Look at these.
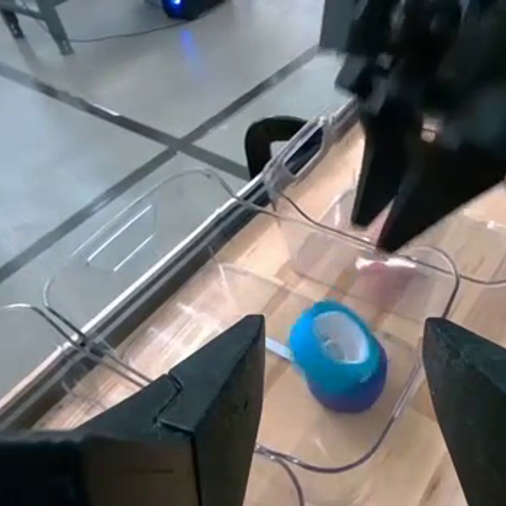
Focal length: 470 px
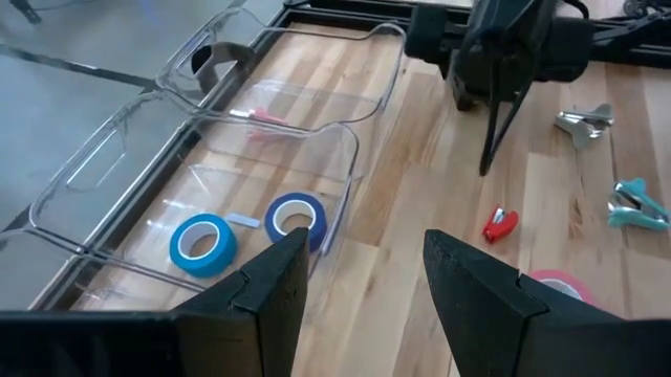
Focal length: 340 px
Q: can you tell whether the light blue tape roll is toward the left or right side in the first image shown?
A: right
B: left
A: A: right
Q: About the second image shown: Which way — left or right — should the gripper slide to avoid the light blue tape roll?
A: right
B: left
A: A: right
